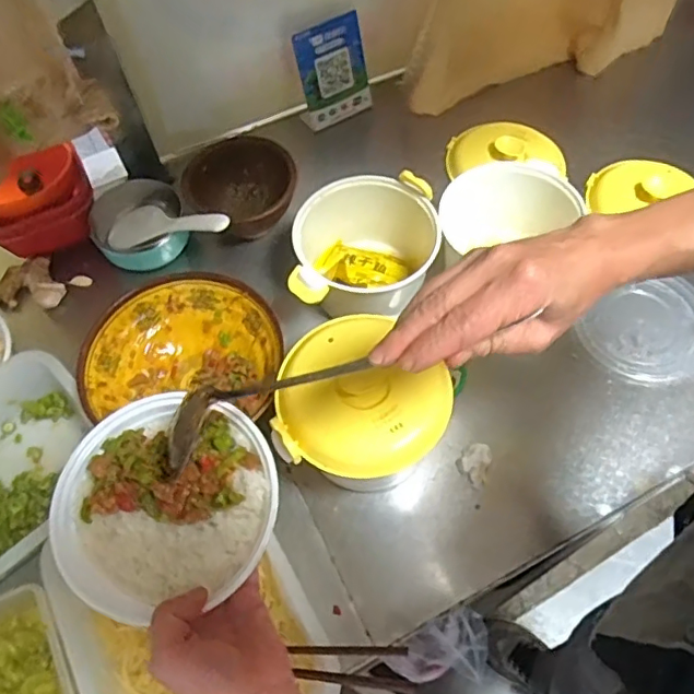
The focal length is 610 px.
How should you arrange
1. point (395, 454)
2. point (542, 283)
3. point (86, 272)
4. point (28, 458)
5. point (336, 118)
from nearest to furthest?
point (542, 283) < point (395, 454) < point (28, 458) < point (86, 272) < point (336, 118)

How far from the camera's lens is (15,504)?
27.24 inches

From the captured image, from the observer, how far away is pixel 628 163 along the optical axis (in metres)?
0.881

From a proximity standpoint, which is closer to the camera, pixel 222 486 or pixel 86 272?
pixel 222 486

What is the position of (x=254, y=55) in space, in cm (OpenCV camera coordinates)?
(-13.5, -42.4, 88.0)

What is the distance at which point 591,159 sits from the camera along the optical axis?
94.3 centimetres

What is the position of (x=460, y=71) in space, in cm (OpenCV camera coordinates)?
(19.8, -47.9, 105.0)

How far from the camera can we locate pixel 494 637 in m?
1.240

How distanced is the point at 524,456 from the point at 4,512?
1.915 feet

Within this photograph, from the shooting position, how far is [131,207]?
87.5cm

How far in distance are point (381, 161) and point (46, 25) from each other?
53.7 cm

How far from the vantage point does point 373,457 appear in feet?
1.873

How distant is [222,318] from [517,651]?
0.902 meters

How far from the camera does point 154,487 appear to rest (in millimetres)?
459

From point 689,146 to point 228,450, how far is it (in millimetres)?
922

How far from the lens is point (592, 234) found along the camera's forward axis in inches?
15.49

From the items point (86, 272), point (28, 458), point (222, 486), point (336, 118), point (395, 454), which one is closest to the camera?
point (222, 486)

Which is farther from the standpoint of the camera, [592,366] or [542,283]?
[592,366]

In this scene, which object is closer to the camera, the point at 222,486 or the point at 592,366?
the point at 222,486

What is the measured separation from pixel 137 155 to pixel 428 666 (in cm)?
80.3

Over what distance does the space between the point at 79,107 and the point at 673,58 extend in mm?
995

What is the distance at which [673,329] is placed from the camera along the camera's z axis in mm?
772

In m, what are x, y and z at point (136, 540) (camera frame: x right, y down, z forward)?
(-0.156, 0.143, 0.458)
